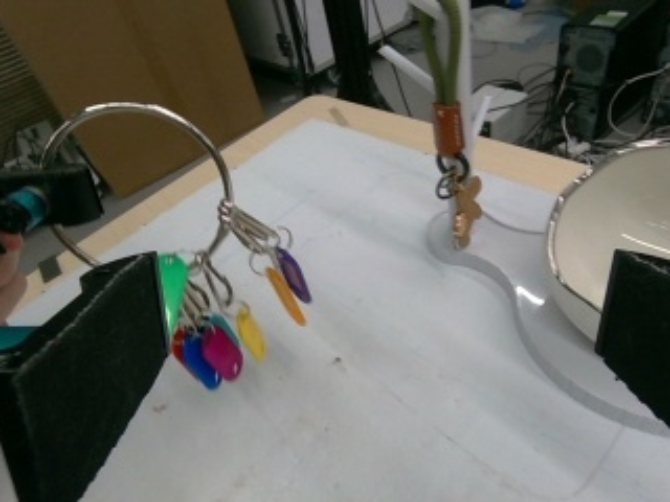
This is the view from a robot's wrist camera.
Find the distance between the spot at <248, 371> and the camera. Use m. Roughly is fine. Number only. 0.34
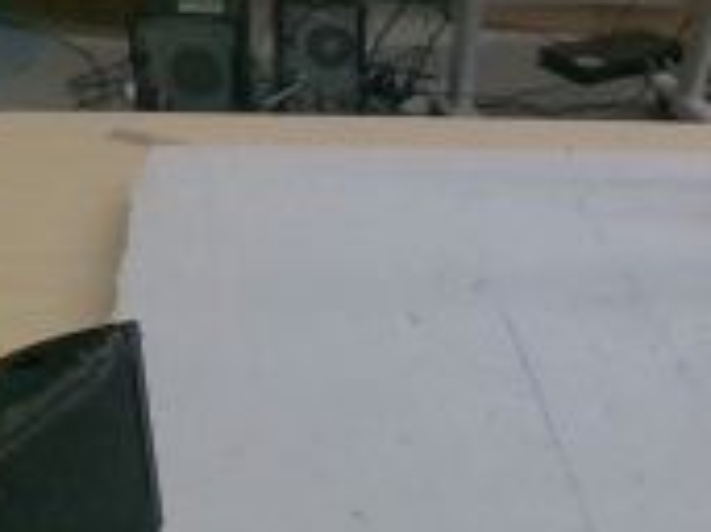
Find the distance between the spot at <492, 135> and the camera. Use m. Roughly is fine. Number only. 0.48
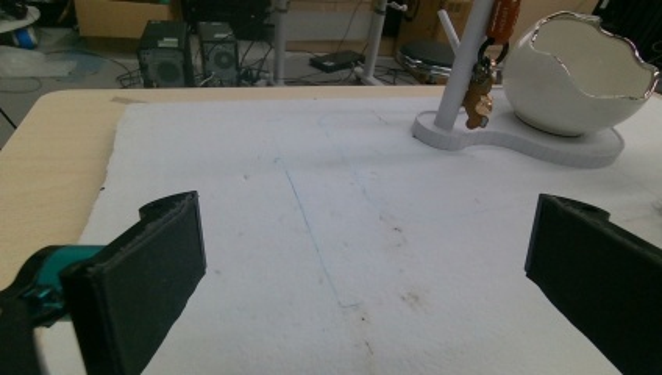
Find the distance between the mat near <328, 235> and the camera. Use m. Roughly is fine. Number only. 0.23
